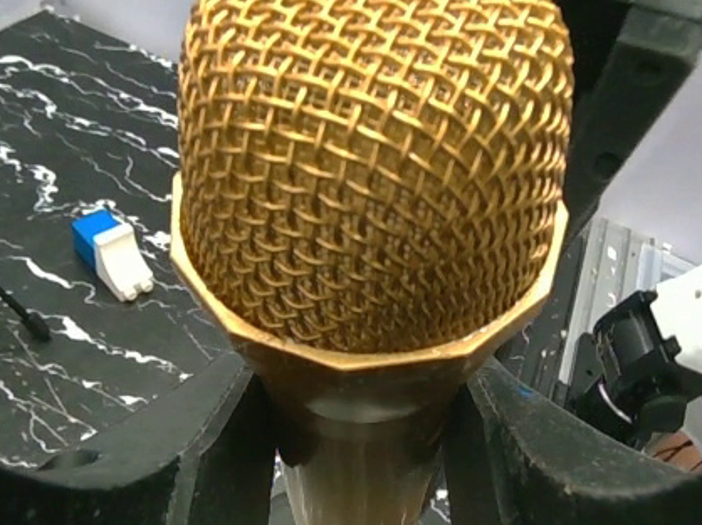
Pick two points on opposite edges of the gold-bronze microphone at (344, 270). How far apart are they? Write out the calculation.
True size ~ 4.4 cm
Edge pixels: (175, 263), (551, 280)
Size in pixels = sqrt((551 - 175)**2 + (280 - 263)**2) = 376 px
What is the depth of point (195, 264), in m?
0.075
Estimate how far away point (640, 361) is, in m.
0.473
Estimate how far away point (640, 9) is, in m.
0.174
